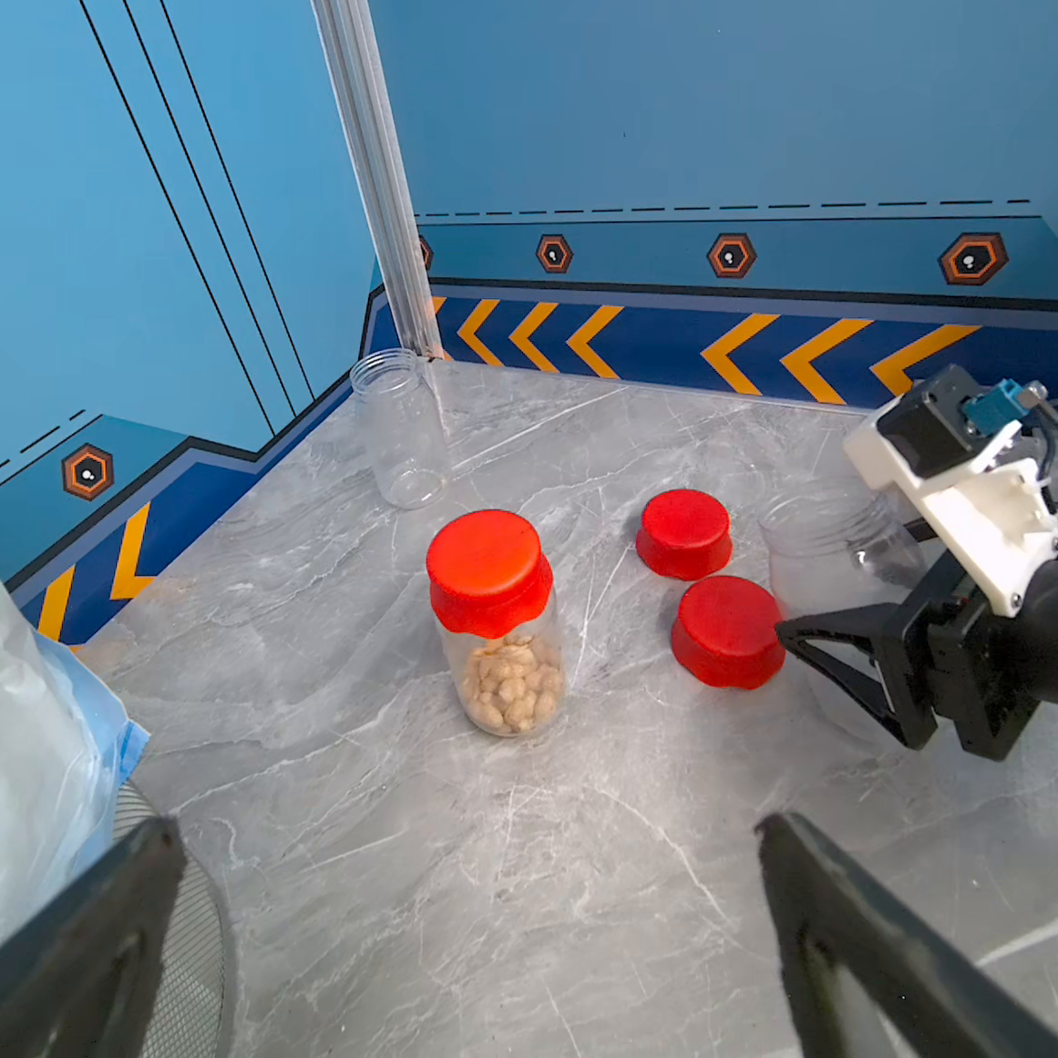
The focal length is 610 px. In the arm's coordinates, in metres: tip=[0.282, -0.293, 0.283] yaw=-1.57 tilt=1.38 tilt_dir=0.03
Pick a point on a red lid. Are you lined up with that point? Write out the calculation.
Red lid: at (727, 645)
Spot straight below the gripper: below the image
Offset right in the image ~ 0.121 m
Offset up in the image ~ 0.210 m
Image right, in the arm's axes = (cos(yaw), sin(yaw)) = (cos(-1.57), sin(-1.57)) = (0.001, -1.000)
Image up, in the arm's axes = (-sin(yaw), cos(yaw)) = (1.000, 0.001)
Move = offset right * image right + offset up * image up = 0.121 * (0.001, -1.000) + 0.210 * (1.000, 0.001) = (0.210, -0.121) m
Goal = tip + move = (0.282, -0.293) + (0.210, -0.121) = (0.492, -0.414) m
Length of the move = sqrt(0.210**2 + (-0.121)**2) = 0.242 m
Lined up (within 0.02 m)? 0.242 >= 0.02, so no
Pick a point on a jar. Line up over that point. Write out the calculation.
Jar: at (490, 573)
Spot straight below the gripper: below the image
Offset right in the image ~ -0.016 m
Offset up in the image ~ 0.191 m
Image right, in the arm's axes = (cos(yaw), sin(yaw)) = (cos(-1.57), sin(-1.57)) = (0.001, -1.000)
Image up, in the arm's axes = (-sin(yaw), cos(yaw)) = (1.000, 0.001)
Move = offset right * image right + offset up * image up = -0.016 * (0.001, -1.000) + 0.191 * (1.000, 0.001) = (0.191, 0.016) m
Goal = tip + move = (0.282, -0.293) + (0.191, 0.016) = (0.473, -0.277) m
Length of the move = sqrt(0.191**2 + 0.016**2) = 0.192 m
Already lined up (within 0.02 m)? 0.192 >= 0.02, so no
